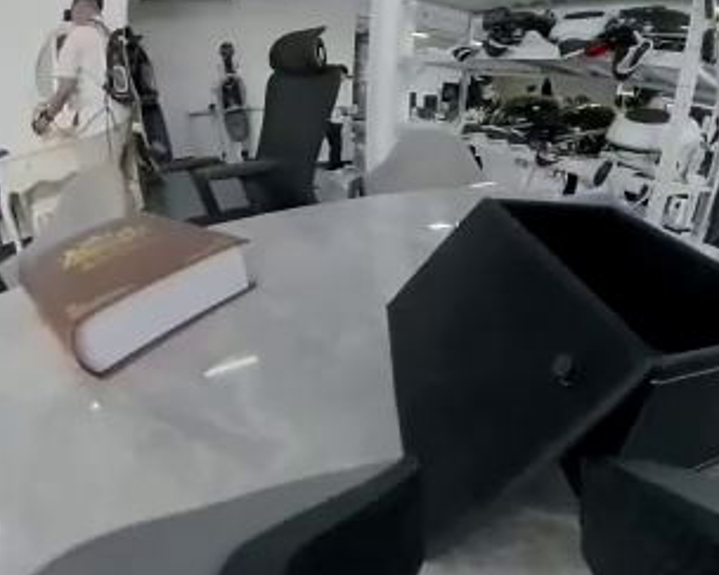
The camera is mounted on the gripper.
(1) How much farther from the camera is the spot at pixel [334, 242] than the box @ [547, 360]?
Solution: 0.33 metres
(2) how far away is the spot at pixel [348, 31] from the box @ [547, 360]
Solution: 6.19 metres
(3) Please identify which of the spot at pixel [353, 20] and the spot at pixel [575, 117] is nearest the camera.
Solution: The spot at pixel [575, 117]
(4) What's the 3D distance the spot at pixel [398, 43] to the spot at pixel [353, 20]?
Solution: 3.60 metres
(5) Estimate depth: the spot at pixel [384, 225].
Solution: 0.50 metres
